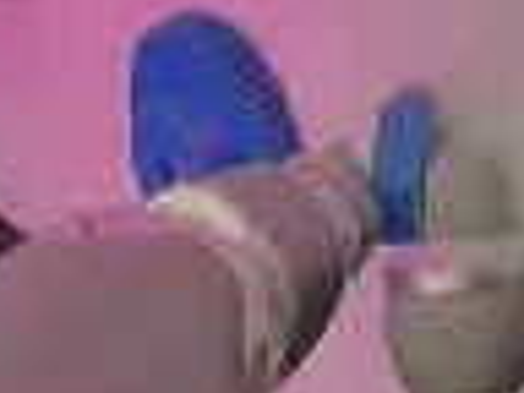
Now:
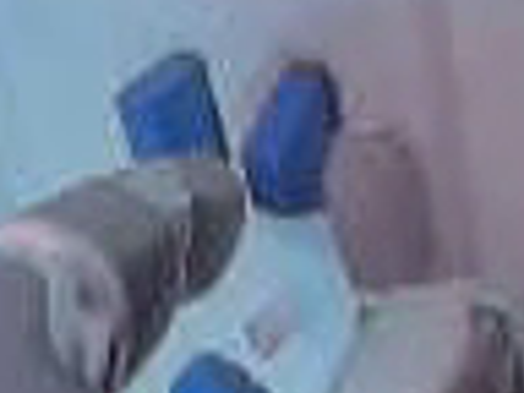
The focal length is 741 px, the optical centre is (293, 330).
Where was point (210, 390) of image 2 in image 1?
[176, 43]
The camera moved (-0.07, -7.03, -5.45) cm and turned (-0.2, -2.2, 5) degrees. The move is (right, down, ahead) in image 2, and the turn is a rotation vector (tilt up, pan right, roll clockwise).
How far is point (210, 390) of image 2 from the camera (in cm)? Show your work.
Same point in image 1: (176, 43)
Lens distortion: too large to triangulate
Estimated depth ≈ 23.2 cm
